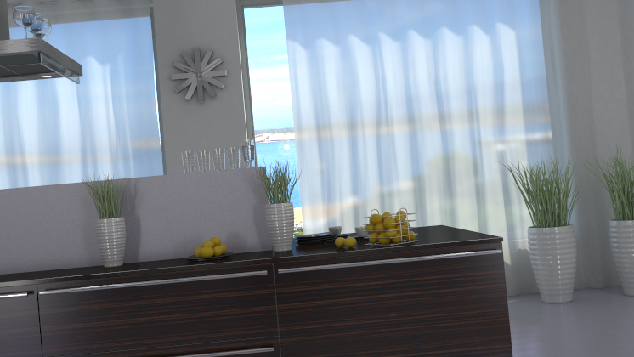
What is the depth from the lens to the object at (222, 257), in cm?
377.8
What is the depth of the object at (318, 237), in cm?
423.9
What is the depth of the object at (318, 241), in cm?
423.9
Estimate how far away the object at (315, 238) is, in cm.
423.9
